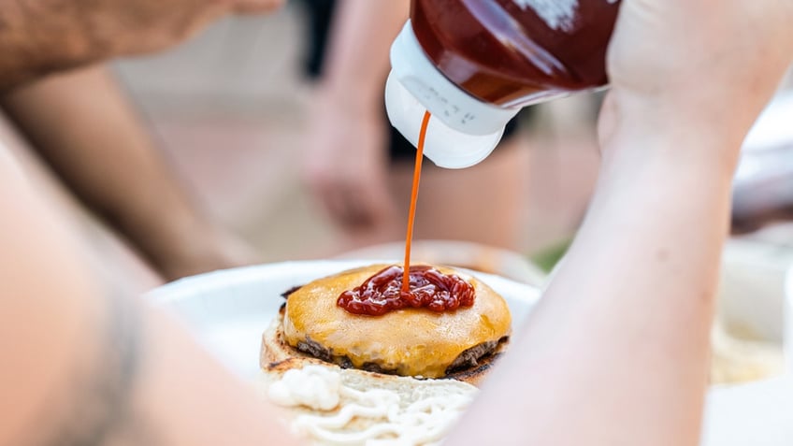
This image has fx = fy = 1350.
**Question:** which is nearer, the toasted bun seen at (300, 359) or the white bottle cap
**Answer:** The white bottle cap is closer to the camera.

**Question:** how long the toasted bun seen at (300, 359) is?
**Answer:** That's around 107 mm.

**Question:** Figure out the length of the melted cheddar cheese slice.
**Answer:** Around 103 mm, longest side.

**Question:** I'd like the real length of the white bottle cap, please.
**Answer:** Looks like 58 mm.

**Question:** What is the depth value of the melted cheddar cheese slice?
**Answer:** Its depth is about 617 mm.

